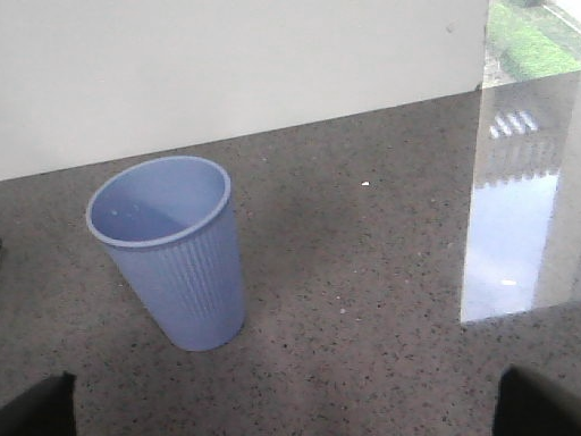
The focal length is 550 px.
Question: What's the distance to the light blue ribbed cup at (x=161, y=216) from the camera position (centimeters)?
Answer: Close to 35.1 cm.

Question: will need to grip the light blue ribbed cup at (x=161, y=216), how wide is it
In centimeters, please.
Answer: 7.0 cm

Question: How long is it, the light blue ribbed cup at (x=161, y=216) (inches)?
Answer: close to 4.6 in

